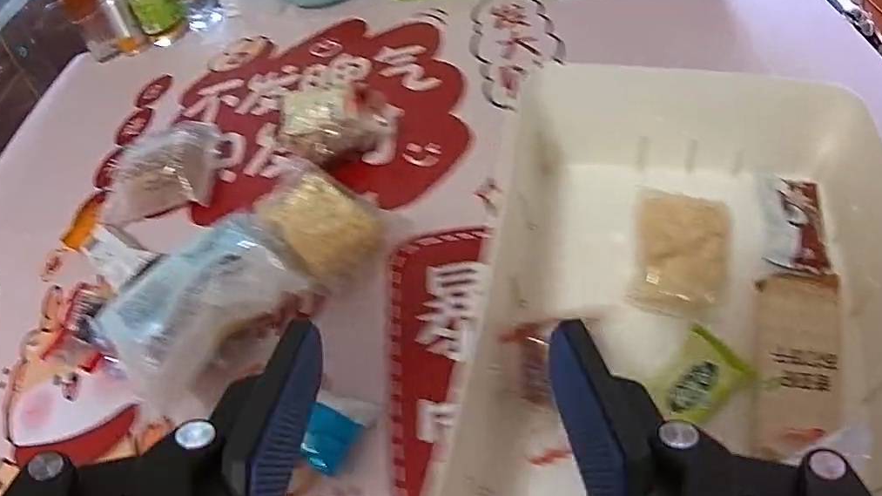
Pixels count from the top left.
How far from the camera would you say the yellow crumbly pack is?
Around 35.2 cm.
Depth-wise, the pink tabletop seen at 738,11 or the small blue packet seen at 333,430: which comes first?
The small blue packet.
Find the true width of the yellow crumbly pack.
Around 6.2 cm.
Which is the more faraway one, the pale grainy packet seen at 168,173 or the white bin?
The pale grainy packet.
